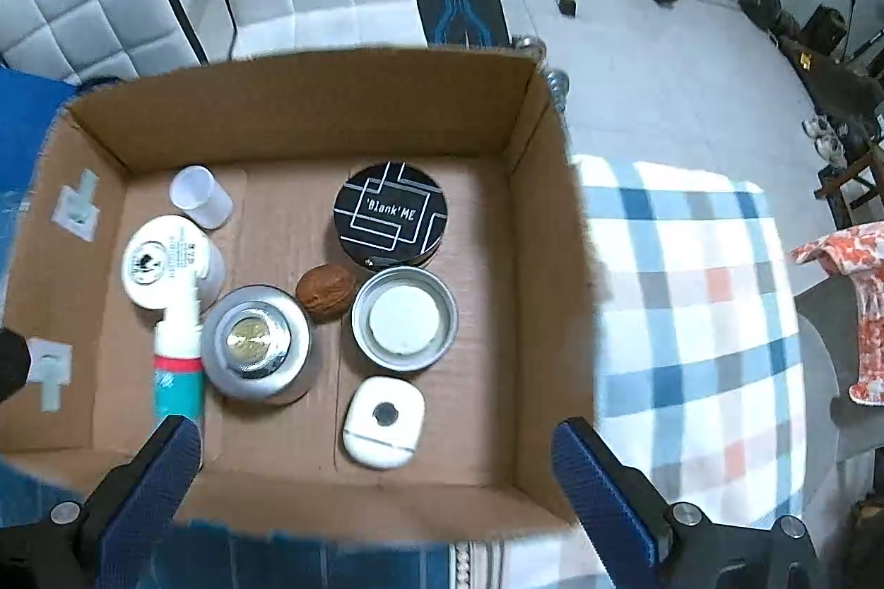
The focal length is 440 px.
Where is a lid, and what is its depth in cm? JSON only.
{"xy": [391, 210], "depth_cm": 27.5}
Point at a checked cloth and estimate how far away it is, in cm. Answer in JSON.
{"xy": [701, 395], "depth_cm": 25.7}
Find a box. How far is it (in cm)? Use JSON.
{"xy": [280, 128], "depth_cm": 28.9}
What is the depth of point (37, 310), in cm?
23.1
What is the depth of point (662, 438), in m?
0.252
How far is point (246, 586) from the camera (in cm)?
24.8
